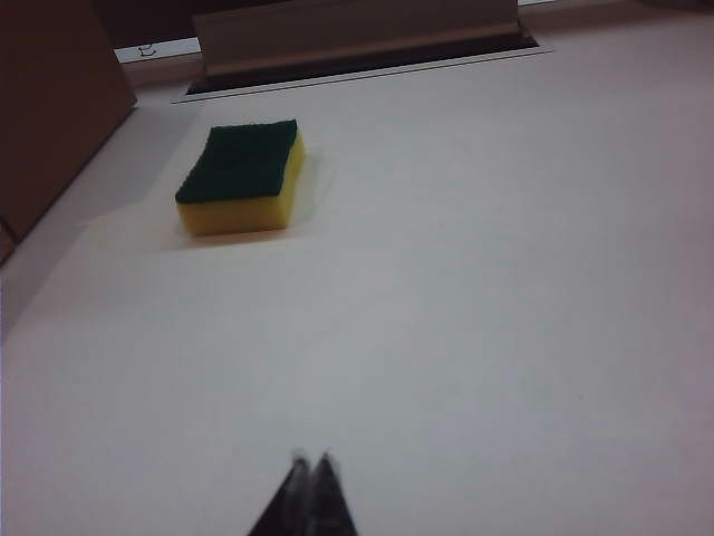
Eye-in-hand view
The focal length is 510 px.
Q: Tell me how much farther the gripper must advance to line up with the sponge. Tell me briefly.
A: Close to 247 mm.
Q: left or right of the gripper, the sponge? Tell me briefly.
A: Left for the sponge.
